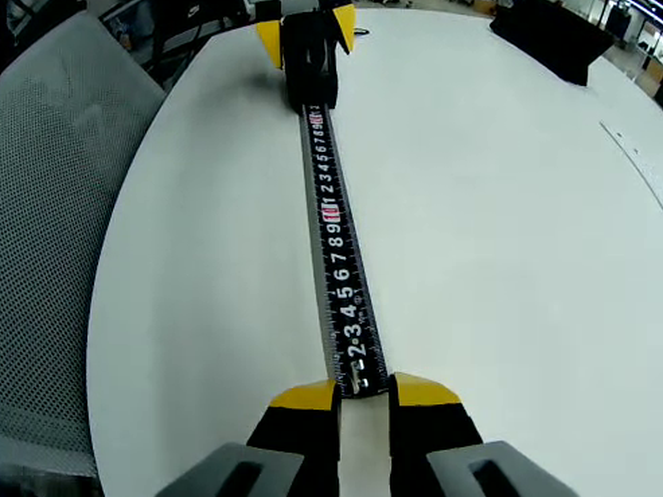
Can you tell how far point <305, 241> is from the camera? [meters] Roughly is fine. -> Looks like 0.17 m.
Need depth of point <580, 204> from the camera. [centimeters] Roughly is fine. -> I'd say 17 cm.
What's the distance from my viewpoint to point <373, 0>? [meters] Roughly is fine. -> About 2.80 m.
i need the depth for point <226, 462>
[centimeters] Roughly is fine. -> I'd say 5 cm.
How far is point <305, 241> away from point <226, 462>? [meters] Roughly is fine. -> Around 0.13 m, point to point.
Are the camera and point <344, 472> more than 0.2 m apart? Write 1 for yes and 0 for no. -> 0
